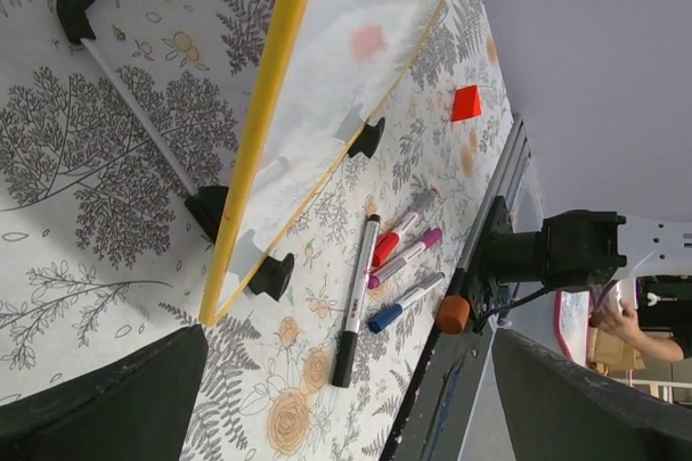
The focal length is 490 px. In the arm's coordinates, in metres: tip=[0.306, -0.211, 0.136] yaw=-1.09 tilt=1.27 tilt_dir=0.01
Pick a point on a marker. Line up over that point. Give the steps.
Marker: at (359, 285)
Spot straight below the gripper: (118, 341)
Offset right in the picture ≈ 0.185 m
Offset up in the picture ≈ 0.044 m
Picture right, in the arm's axes = (cos(yaw), sin(yaw)) = (cos(-1.09), sin(-1.09)) = (0.462, -0.887)
Picture up, in the arm's axes = (-sin(yaw), cos(yaw)) = (0.887, 0.462)
Move = offset right × picture right + offset up × picture up = 0.185 × (0.462, -0.887) + 0.044 × (0.887, 0.462) = (0.124, -0.144) m
New position = tip + move = (0.306, -0.211) + (0.124, -0.144) = (0.430, -0.355) m
Length of the move = √(0.124² + (-0.144)²) = 0.190 m
Already lined up (within 0.02 m)? 0.190 ≥ 0.02, so no
